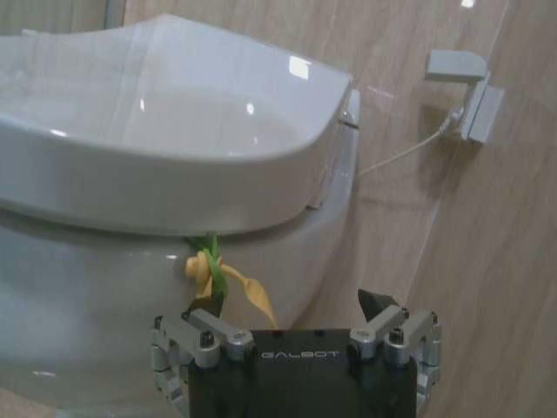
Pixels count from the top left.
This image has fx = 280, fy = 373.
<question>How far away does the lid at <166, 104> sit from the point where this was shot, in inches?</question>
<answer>Depth: 10.4 in.</answer>
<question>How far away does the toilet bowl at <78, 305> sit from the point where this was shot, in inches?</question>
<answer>Depth: 7.0 in.</answer>
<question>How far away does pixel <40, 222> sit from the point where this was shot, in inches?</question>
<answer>Depth: 6.6 in.</answer>
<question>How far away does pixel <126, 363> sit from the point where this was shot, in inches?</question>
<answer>Depth: 8.1 in.</answer>
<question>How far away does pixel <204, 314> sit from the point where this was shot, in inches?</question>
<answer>Depth: 6.2 in.</answer>
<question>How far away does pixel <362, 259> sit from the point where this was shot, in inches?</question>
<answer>Depth: 33.3 in.</answer>
